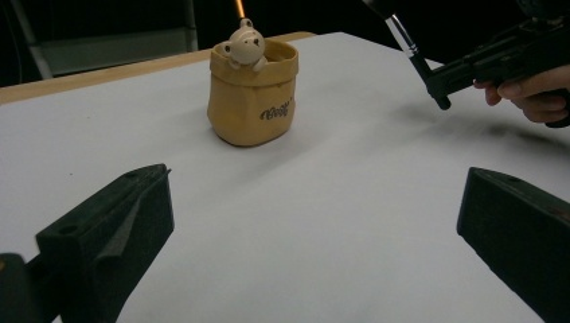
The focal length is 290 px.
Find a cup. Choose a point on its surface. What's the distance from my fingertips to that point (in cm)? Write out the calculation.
Where the fingertips would meet: at (310, 181), depth ≈ 11.4 cm
Cup: at (252, 101), depth ≈ 24.4 cm
Ahead = object depth - fingertip depth = 24.4 - 11.4 = 13.0 cm
Right of the fingertips ≈ -3.7 cm
Down from the fingertips ≈ -5.8 cm
Total distance = √(ahead² + right² + down²) = √(13.0² + (-3.7)² + (-5.8)²) = 14.7 cm
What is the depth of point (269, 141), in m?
0.285
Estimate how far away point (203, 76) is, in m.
0.399
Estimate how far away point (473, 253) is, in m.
0.198
